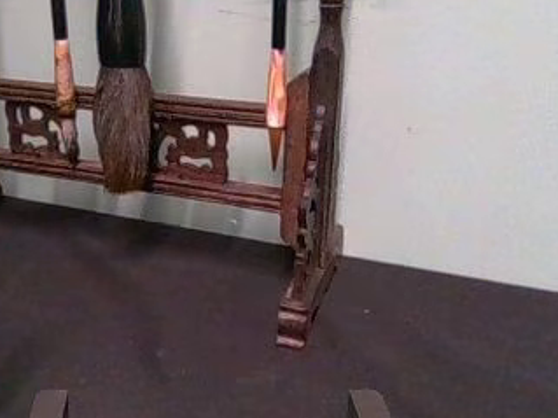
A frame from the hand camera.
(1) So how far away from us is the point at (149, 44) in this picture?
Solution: The point at (149, 44) sits about 41.2 cm away.
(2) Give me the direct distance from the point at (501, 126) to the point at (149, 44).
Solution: Around 20.4 cm.
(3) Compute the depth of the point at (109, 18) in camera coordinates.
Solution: About 32.3 cm from the camera.
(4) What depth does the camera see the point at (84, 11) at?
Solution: The point at (84, 11) sits about 41.5 cm away.
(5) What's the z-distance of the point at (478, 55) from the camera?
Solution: Depth: 36.1 cm.
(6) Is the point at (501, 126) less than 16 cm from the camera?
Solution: no
